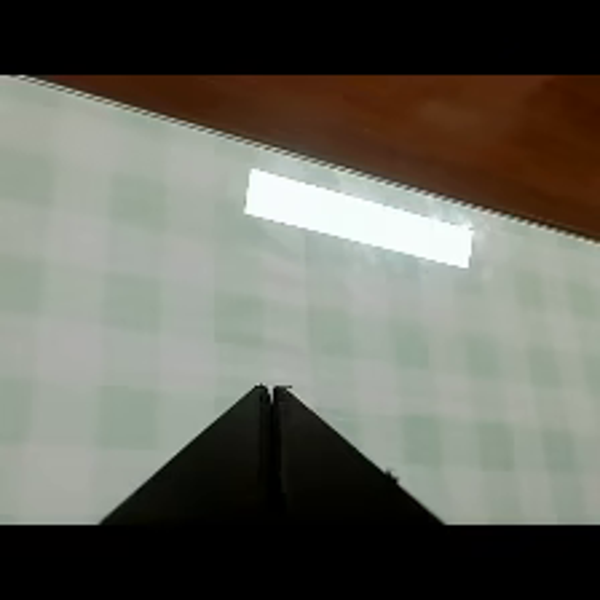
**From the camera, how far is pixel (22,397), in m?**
0.386 metres

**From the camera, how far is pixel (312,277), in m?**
0.519 metres

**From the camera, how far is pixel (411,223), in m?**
0.595 metres

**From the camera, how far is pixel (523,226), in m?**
0.671 metres

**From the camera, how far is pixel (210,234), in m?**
0.489 metres

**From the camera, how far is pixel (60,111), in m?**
0.467 metres

